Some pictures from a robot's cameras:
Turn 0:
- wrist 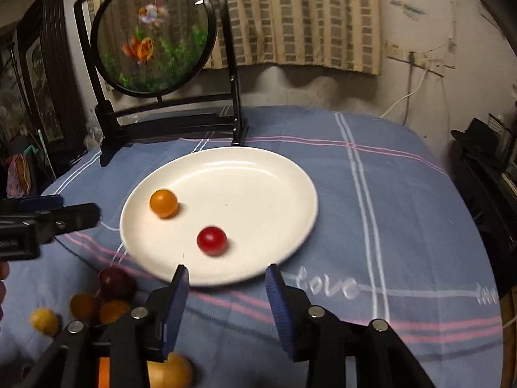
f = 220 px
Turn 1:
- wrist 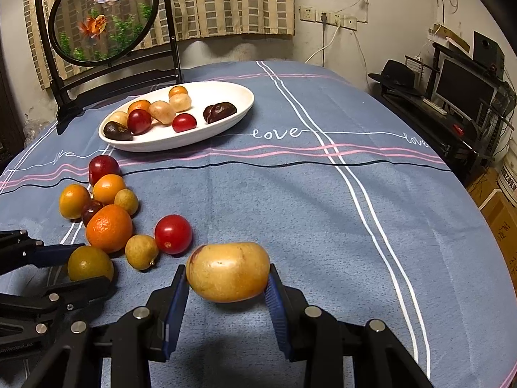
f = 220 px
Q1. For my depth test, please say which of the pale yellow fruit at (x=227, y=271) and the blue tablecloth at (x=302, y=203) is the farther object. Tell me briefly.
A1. Looks like the blue tablecloth.

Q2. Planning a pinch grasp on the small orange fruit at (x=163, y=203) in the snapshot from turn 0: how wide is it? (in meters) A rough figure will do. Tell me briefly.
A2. roughly 0.04 meters

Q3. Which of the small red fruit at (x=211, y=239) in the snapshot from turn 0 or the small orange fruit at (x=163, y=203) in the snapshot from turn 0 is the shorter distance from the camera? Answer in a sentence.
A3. The small red fruit is closest.

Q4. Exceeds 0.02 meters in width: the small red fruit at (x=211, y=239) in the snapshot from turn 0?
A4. yes

